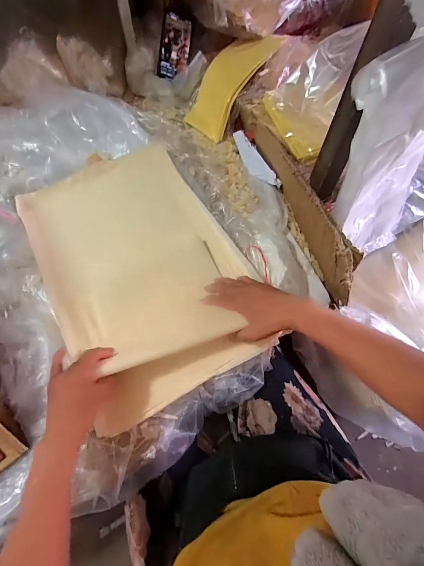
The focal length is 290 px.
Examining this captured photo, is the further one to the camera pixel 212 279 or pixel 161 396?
pixel 212 279

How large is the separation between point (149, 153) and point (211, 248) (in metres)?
0.27

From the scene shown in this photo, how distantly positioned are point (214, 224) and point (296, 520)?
0.45m

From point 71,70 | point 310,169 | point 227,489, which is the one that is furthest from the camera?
point 71,70

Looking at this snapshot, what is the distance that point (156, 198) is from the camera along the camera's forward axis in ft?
2.00

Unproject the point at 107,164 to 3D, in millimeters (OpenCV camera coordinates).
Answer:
(-225, -256, 631)

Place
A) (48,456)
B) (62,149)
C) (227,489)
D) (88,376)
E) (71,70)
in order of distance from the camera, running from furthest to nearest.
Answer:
1. (71,70)
2. (62,149)
3. (227,489)
4. (88,376)
5. (48,456)

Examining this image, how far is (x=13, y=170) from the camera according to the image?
62.3cm

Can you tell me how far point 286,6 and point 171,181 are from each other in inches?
19.39

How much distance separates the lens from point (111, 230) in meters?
0.58

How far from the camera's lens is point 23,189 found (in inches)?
23.97

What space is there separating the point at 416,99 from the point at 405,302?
52.8 cm

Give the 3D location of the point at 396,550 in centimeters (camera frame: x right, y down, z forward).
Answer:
(11.6, 16.7, 18.3)

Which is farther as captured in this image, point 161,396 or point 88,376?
point 161,396

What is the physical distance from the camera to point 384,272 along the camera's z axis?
2.522 feet

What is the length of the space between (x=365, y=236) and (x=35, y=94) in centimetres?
80.4

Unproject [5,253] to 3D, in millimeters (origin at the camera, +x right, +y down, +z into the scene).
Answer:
(-387, -55, 548)

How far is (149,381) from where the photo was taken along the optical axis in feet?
1.50

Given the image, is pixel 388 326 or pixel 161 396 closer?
pixel 161 396

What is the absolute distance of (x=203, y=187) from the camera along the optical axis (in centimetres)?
61.0

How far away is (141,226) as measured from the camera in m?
0.58

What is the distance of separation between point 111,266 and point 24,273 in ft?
0.54

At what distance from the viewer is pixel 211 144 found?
69.7cm
